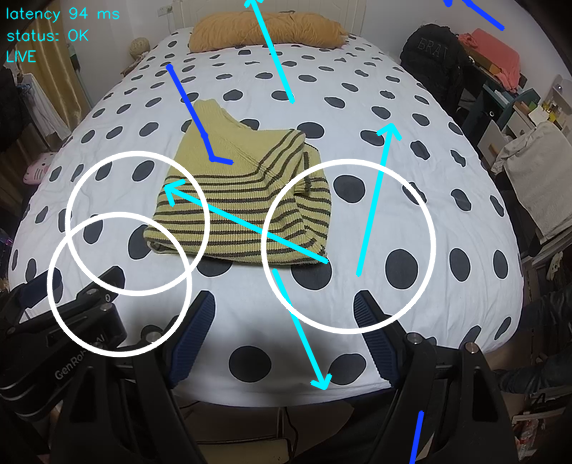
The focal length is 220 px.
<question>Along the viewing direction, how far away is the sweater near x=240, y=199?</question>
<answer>30.3 cm</answer>
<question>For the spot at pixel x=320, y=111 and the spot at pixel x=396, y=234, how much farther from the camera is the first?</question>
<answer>15.3 cm</answer>
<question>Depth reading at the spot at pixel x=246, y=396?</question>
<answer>26.5 cm</answer>
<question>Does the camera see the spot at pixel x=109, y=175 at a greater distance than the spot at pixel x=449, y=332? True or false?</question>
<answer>true</answer>
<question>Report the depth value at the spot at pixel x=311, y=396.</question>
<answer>27.1 cm</answer>
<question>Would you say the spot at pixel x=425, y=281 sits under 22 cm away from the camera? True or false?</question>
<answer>false</answer>
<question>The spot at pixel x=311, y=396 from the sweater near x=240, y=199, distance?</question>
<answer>31.7 cm</answer>
